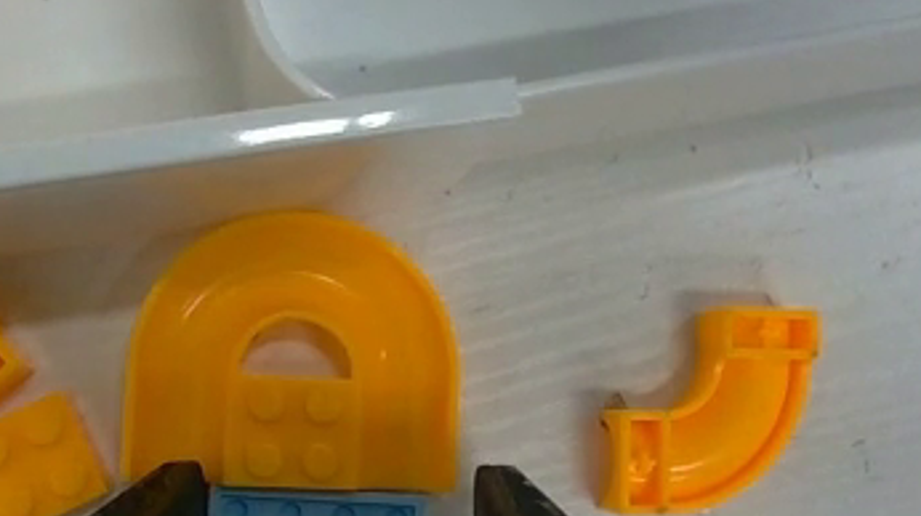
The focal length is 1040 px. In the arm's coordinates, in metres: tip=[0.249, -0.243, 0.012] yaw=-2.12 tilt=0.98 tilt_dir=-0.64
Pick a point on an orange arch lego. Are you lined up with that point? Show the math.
Orange arch lego: pixel (371, 426)
Going straight down, the gripper lands at: (350, 487)
Gap right in the picture ~ 0.003 m
Gap up in the picture ~ 0.009 m
Picture right, in the arm's axes = (cos(yaw), sin(yaw)) = (cos(-2.12), sin(-2.12)) = (-0.522, -0.853)
Picture up, in the arm's axes = (-sin(yaw), cos(yaw)) = (0.853, -0.522)
Move = gap right * picture right + gap up * picture up = 0.003 * (-0.522, -0.853) + 0.009 * (0.853, -0.522) = (0.006, -0.007) m
New position = tip + move = (0.249, -0.243) + (0.006, -0.007) = (0.255, -0.250) m
Length of the move = sqrt(0.006**2 + (-0.007)**2) = 0.009 m
Lined up (within 0.02 m)? 0.009 < 0.02, so yes
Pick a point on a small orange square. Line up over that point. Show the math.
Small orange square: pixel (33, 464)
Going straight down, the gripper lands at: (350, 487)
Gap right in the picture ~ -0.043 m
Gap up in the picture ~ 0.004 m
Picture right, in the arm's axes = (cos(yaw), sin(yaw)) = (cos(-2.12), sin(-2.12)) = (-0.522, -0.853)
Picture up, in the arm's axes = (-sin(yaw), cos(yaw)) = (0.853, -0.522)
Move = gap right * picture right + gap up * picture up = -0.043 * (-0.522, -0.853) + 0.004 * (0.853, -0.522) = (0.026, 0.035) m
New position = tip + move = (0.249, -0.243) + (0.026, 0.035) = (0.275, -0.208) m
Length of the move = sqrt(0.026**2 + 0.035**2) = 0.044 m
Lined up to begin with (within 0.02 m)? 0.044 >= 0.02, so no
